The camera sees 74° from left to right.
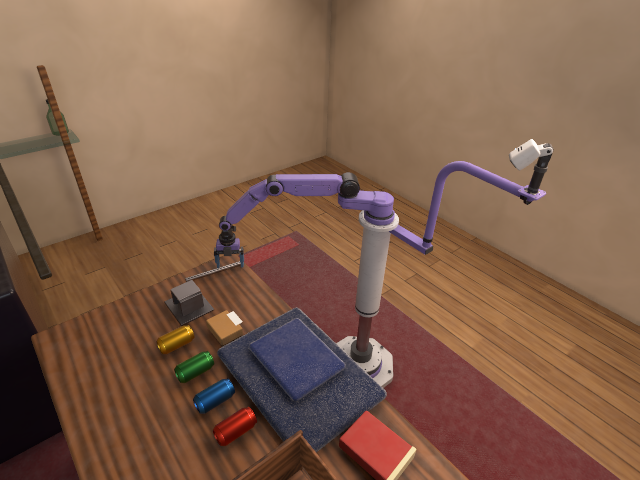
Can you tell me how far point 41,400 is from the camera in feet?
6.02

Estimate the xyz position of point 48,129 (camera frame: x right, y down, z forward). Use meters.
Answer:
(-1.774, -0.722, 2.784)

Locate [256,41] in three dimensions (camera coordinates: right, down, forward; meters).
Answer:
(-0.509, -1.591, 3.413)

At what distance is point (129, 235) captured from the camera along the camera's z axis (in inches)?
128.52

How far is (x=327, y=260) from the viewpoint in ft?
10.06

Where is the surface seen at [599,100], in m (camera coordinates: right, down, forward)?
(1.561, -0.779, 2.380)

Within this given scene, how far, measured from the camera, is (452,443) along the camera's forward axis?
199.1cm

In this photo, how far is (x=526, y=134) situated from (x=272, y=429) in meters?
2.44

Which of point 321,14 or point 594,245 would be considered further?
point 321,14

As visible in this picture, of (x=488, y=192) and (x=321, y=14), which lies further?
(x=321, y=14)

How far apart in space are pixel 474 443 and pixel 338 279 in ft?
4.21

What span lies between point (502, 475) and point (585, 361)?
94.7cm

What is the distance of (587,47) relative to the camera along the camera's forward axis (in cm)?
233.5

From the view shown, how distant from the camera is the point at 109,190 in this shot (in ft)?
10.60

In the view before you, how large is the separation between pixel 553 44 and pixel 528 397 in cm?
198.1

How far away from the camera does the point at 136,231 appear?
10.857 ft

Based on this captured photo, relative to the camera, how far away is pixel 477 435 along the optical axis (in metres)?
2.03

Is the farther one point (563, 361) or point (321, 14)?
point (321, 14)

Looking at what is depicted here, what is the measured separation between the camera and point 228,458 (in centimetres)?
122.4

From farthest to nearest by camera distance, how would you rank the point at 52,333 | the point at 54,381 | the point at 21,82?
1. the point at 21,82
2. the point at 52,333
3. the point at 54,381

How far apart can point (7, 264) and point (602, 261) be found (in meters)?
3.18

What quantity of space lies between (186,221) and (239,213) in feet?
6.20

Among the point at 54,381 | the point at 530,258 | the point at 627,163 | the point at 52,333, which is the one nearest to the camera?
the point at 54,381
